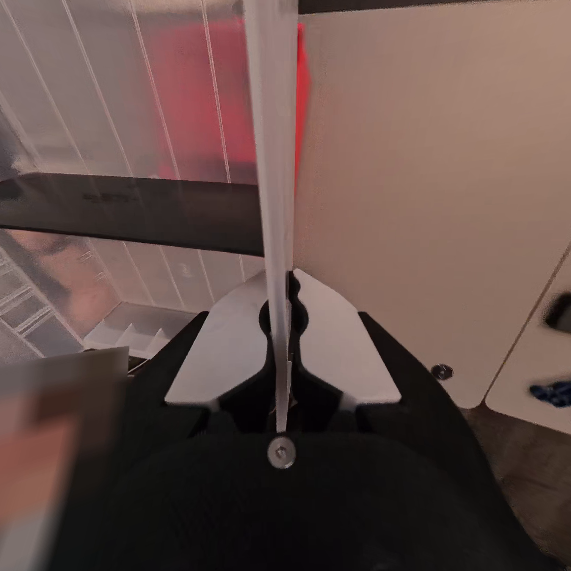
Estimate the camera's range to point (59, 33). Looks like 11.8 cm.
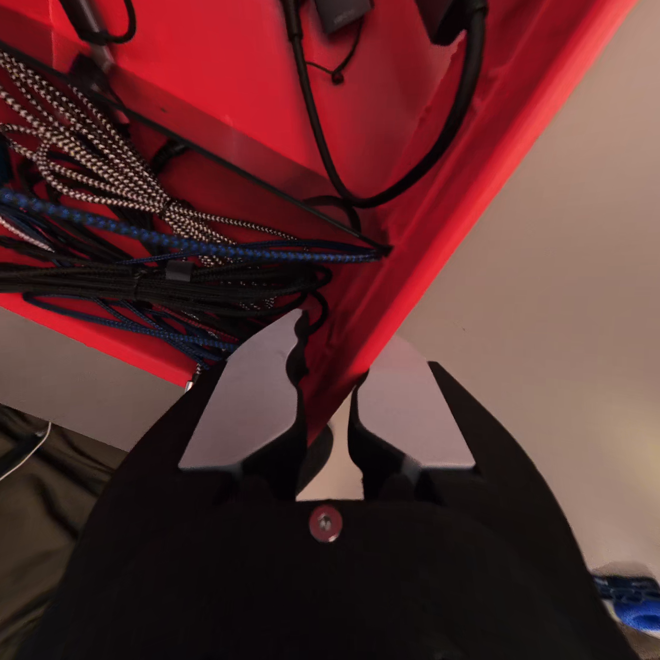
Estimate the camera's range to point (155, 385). Looks like 26.9 cm.
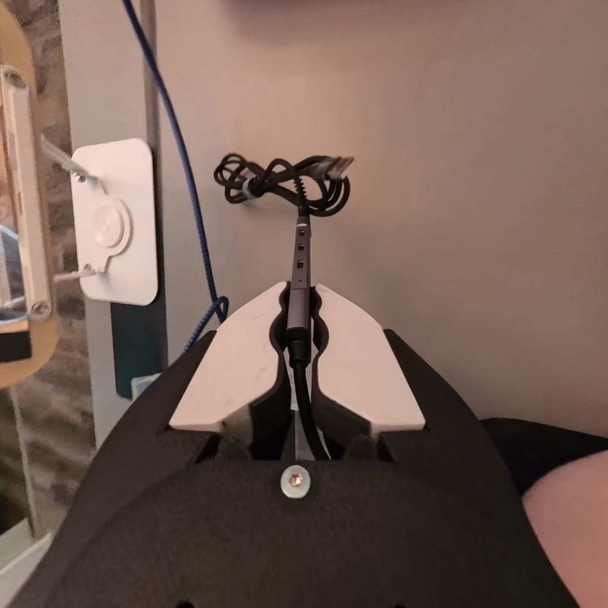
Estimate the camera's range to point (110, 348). Looks like 42.5 cm.
